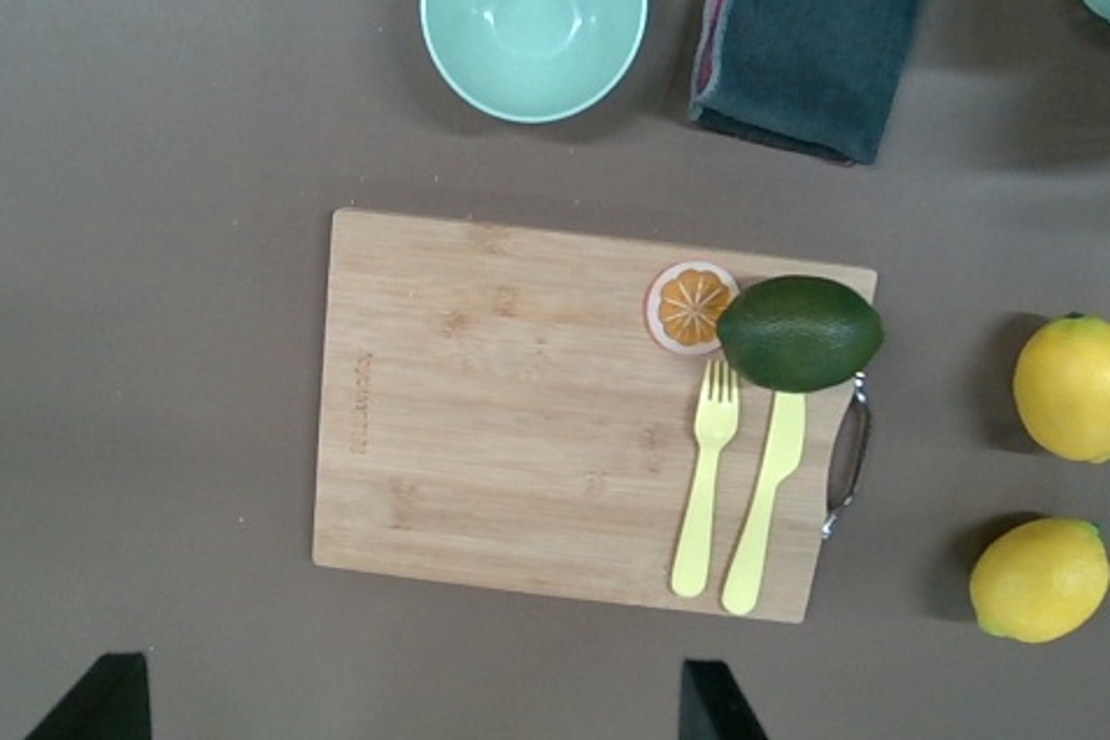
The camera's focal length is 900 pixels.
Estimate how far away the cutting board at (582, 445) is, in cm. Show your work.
Real size ≈ 23.6 cm
Edges: (565, 595), (606, 239)
Size in pixels = √((606 − 565)² + (595 − 239)²) = 358 px
Distance from the camera = focal length × real size / size in pixels = 900 × 23.6 / 358 = 59.3 cm
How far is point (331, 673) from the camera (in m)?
0.638
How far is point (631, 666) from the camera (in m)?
0.620
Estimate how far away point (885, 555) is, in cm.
58.9
